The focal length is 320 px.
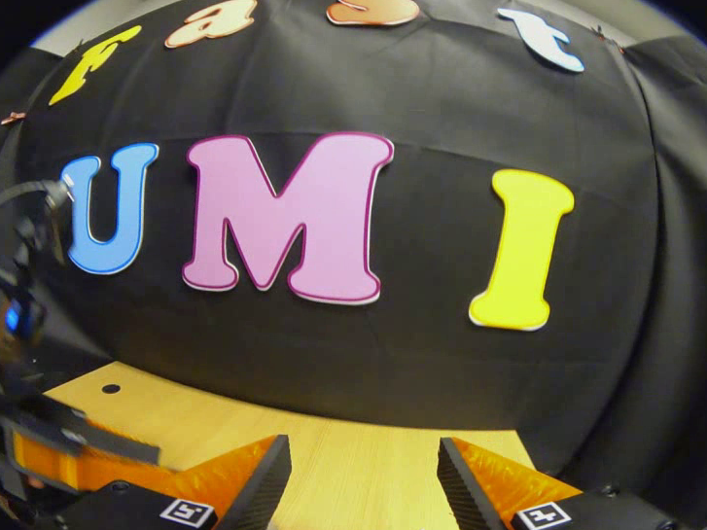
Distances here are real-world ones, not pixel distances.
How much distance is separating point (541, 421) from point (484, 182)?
592 mm

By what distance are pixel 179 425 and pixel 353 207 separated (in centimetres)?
61.1

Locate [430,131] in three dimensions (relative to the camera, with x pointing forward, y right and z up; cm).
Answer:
(45.8, 12.2, 25.2)

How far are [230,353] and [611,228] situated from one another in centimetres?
81.6

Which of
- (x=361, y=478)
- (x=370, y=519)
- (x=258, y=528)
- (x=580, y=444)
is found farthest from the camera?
(x=580, y=444)

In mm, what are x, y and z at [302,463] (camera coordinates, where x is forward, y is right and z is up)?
(453, -96, -403)

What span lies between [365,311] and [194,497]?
1.486ft

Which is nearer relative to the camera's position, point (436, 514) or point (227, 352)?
point (436, 514)

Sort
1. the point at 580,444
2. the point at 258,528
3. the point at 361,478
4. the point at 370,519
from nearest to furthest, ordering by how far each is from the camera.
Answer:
the point at 258,528 < the point at 370,519 < the point at 361,478 < the point at 580,444

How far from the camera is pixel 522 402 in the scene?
1.716ft

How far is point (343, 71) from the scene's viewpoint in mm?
452

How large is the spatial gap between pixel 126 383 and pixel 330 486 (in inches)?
24.87

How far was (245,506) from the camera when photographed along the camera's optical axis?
0.214 ft

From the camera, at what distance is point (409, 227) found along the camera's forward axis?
0.481 m

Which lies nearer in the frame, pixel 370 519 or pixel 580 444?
pixel 370 519

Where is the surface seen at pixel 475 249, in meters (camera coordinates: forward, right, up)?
(0.478, 0.197, 0.031)

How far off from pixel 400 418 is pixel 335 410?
13.7 cm

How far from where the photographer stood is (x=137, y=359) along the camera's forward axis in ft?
2.134

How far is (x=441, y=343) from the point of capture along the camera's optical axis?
512 mm

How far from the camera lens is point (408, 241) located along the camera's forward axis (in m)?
0.485

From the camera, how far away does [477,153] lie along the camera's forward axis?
0.457 m

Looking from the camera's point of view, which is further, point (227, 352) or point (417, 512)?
point (227, 352)

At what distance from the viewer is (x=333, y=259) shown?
495 millimetres
